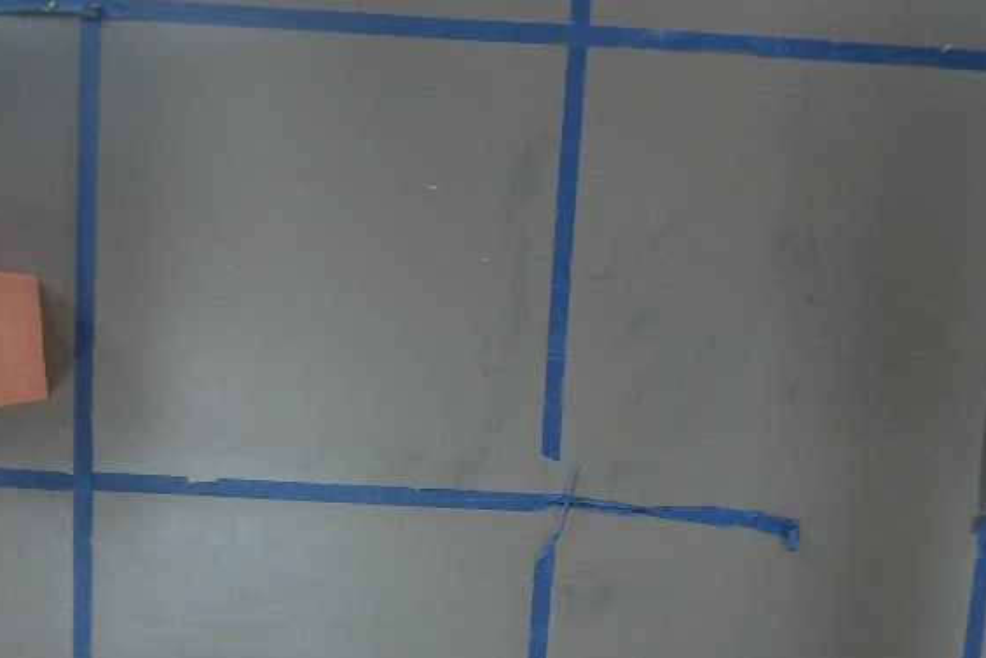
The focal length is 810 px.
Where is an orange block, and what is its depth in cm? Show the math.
Location: (2, 323)
Opposite edges: (5, 274), (5, 404)
Size in the image = 404 - 274 = 130 px
True size ~ 6.2 cm
Distance from the camera = focal length * true size / size in the image = 810 * 6.2 / 130 = 38.6 cm
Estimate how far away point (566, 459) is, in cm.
42.4
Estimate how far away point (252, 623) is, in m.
0.432
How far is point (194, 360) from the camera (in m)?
0.416
